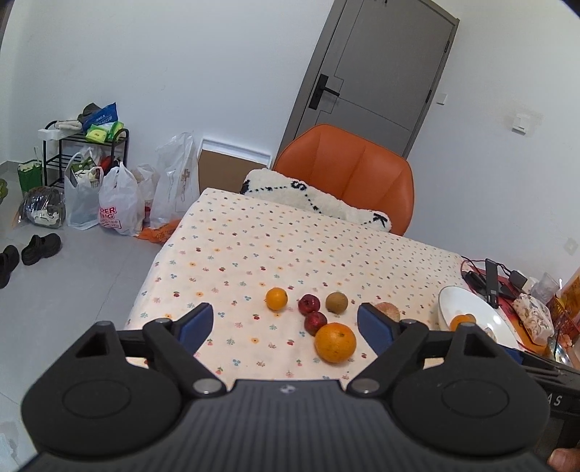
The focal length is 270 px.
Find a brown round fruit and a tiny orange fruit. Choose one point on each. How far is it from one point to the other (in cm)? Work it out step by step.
Brown round fruit: pixel (337, 302), depth ≈ 32.0 cm
Tiny orange fruit: pixel (276, 297), depth ≈ 29.1 cm
Difference across the image ≈ 7.3 cm
Depth difference = 32.0 - 29.1 = 2.9 cm
Distance = √(difference across the image² + depth difference²) = √(7.3² + 2.9²) = 7.9 cm
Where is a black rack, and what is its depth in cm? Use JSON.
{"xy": [63, 159], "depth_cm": 137.9}
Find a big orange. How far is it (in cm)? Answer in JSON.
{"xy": [335, 341], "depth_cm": 24.7}
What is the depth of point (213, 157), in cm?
155.5
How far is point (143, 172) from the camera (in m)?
1.398
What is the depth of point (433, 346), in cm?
8.4
